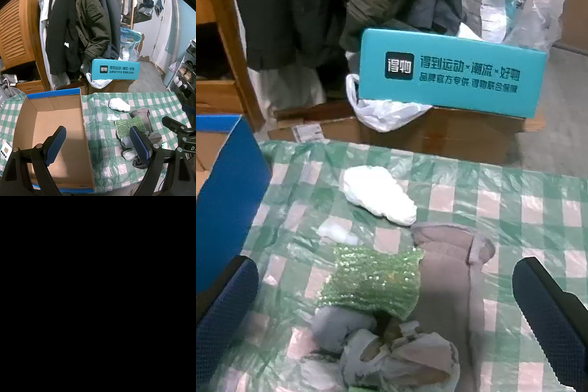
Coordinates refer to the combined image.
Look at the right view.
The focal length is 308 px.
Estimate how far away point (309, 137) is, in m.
0.801
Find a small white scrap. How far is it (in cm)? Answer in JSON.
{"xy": [337, 233], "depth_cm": 33.8}
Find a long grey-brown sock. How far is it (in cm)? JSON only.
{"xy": [456, 290], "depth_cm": 27.4}
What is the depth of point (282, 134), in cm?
78.4
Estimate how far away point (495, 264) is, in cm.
33.3
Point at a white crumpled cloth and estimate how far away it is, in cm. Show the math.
Pixel: (379, 196)
Endpoints: (341, 171), (416, 211)
Size in the image = sqrt((416 - 341)^2 + (211 - 171)^2) = 85 px
Real size: about 9.8 cm
Depth = focal length * real size / size in the image = 308 * 9.8 / 85 = 35.5 cm
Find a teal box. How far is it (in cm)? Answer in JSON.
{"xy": [451, 76], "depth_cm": 53.3}
